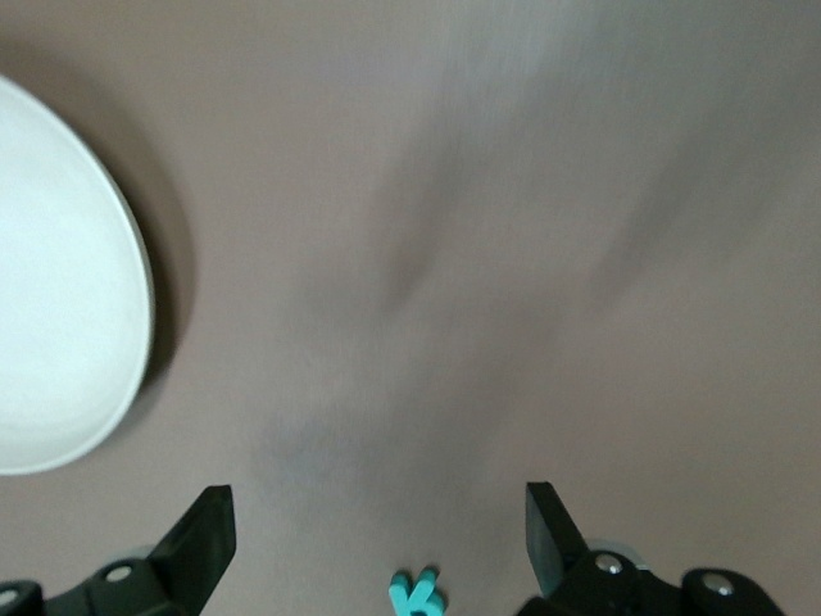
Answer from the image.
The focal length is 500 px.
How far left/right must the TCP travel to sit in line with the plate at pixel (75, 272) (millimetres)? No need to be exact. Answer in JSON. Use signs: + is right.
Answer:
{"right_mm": -156}
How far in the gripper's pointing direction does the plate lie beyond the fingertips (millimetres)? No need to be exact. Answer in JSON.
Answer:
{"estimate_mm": 90}
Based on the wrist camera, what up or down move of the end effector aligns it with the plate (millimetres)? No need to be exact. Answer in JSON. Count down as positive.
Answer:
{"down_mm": -68}
